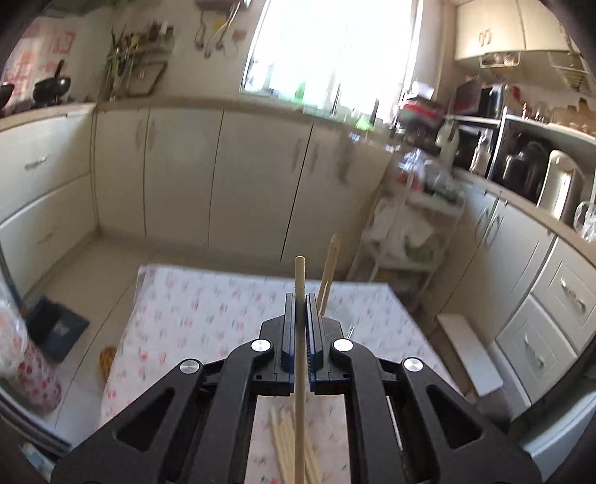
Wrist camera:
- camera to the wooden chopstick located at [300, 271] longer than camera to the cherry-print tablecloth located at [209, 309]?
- No.
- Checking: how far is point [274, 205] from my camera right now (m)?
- In camera coordinates, point [274, 205] has a depth of 1.010 metres.
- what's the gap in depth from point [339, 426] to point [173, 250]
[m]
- Point [173, 250] sits deeper in the scene than point [339, 426], by 0.883 metres.
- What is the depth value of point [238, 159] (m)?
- The range from the camera to point [238, 159] is 0.906 metres.
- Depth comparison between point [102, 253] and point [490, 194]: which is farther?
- Depth comparison of point [102, 253] and point [490, 194]: the farther is point [102, 253].
